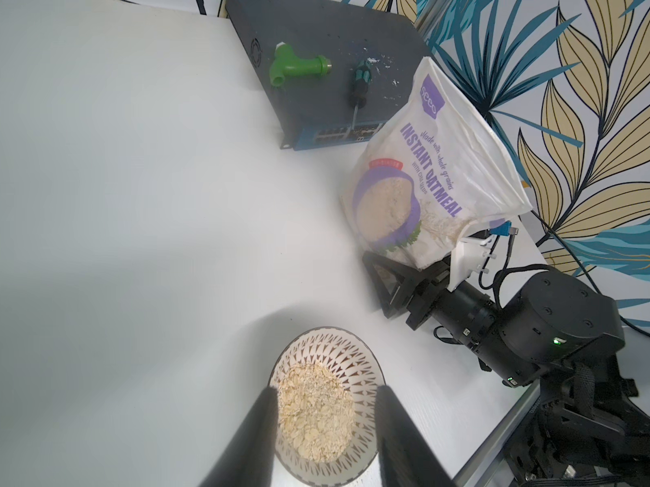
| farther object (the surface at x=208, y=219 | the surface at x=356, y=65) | The surface at x=356, y=65. |
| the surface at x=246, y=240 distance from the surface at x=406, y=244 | 7.3 inches. |
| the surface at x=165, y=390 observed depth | 9.4 inches. |
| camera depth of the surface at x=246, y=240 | 12.7 inches. |
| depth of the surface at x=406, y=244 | 12.3 inches. |
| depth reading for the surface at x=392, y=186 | 11.9 inches. |
